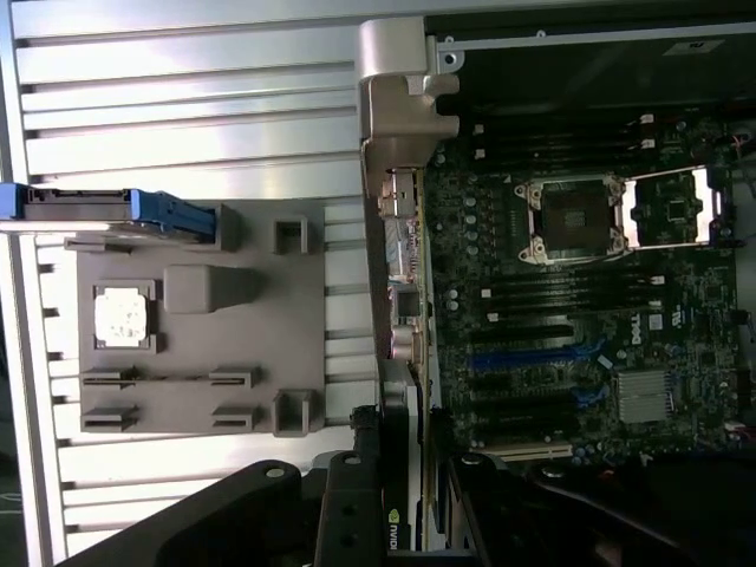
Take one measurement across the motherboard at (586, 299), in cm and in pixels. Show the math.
Actual size ≈ 30.1 cm
Opposite edges: (582, 116), (591, 462)
Size in the image = √((591 − 582)² + (462 − 116)²) = 346 px
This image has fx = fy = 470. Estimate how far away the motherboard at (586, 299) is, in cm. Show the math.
Distance = focal length × actual size / size in the image = 470 × 30.1 / 346 = 40.9 cm
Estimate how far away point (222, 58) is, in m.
0.410
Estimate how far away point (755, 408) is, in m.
0.409
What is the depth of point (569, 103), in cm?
37.7
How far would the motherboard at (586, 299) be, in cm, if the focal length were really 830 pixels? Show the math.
Distance = focal length × actual size / size in the image = 830 × 30.1 / 346 = 72.2 cm
